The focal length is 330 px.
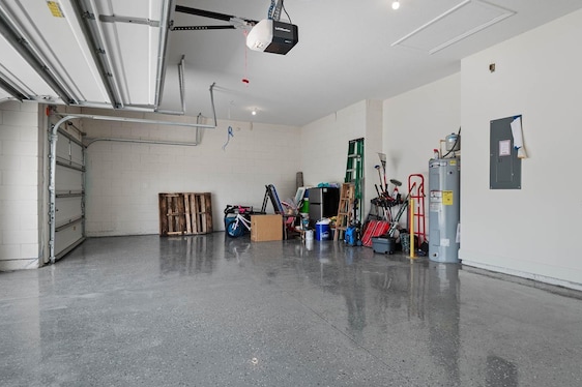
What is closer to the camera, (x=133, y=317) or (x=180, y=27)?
(x=133, y=317)

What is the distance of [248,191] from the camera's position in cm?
931

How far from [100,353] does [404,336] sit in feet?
6.91

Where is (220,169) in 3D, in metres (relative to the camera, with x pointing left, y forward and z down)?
(1.95, 9.02, -0.66)

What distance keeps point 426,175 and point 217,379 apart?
538 cm

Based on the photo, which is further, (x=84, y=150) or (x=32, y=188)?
(x=84, y=150)

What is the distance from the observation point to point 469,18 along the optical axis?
3.79 metres

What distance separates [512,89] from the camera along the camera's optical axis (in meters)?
4.25

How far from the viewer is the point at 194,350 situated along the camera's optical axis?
2168 mm

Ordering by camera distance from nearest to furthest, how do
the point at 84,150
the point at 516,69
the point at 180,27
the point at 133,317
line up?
1. the point at 133,317
2. the point at 180,27
3. the point at 516,69
4. the point at 84,150

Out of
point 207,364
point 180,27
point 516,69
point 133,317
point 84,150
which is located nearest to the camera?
point 207,364

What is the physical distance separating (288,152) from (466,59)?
5.71 m

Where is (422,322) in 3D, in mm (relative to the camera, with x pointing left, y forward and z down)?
(-1070, 2659, 1055)

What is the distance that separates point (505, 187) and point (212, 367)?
13.7 ft

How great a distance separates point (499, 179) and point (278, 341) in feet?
12.2

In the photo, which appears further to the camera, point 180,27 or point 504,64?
point 504,64

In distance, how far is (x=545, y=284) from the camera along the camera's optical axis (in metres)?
3.85

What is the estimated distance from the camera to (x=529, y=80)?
4.07 m

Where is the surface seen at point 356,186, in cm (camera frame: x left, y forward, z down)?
(-145, 728, -14)

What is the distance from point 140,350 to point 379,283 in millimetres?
2643

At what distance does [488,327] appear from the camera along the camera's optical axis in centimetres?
258

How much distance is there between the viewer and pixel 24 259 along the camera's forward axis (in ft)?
14.7

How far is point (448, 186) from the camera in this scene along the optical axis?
5025 mm
